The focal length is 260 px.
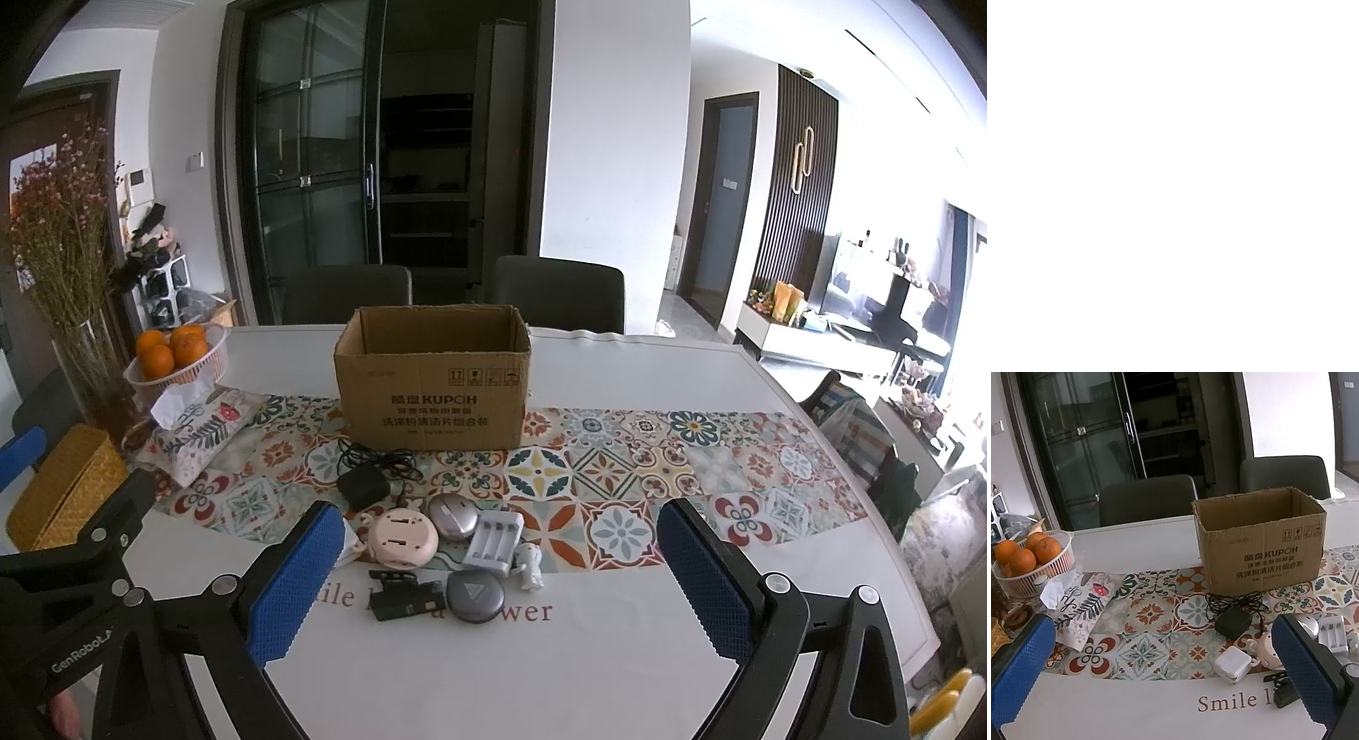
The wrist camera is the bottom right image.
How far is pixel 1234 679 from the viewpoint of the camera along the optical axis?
13.03 inches

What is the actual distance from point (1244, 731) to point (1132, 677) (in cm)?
19.3

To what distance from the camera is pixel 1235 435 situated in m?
1.620

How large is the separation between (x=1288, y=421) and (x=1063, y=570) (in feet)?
4.971

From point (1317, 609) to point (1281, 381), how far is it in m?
1.460

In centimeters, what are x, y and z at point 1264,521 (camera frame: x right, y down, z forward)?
(20.0, -7.6, 55.7)

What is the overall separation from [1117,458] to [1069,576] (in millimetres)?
1413

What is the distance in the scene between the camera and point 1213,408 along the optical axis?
154.3 centimetres

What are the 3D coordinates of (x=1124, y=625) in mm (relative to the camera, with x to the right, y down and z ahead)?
(-96, 134, 485)

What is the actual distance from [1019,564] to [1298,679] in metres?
0.634

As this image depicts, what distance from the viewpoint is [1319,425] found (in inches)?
53.50

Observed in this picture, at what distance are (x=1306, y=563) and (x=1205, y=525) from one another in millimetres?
228

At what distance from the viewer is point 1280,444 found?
145.5 centimetres

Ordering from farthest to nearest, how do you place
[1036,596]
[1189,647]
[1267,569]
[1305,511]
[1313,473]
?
1. [1313,473]
2. [1036,596]
3. [1305,511]
4. [1267,569]
5. [1189,647]

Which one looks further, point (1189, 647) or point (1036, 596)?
point (1036, 596)

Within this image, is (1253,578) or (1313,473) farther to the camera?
(1313,473)

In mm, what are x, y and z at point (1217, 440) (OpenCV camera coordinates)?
(299, -789, 1667)

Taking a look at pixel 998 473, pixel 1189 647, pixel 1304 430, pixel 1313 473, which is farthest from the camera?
pixel 998 473

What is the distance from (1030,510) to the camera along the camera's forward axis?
1.787 m

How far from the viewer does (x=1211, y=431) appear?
1.635 meters

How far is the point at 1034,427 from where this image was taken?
1.532m

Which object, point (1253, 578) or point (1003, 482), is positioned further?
point (1003, 482)

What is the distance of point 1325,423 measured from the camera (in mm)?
1346
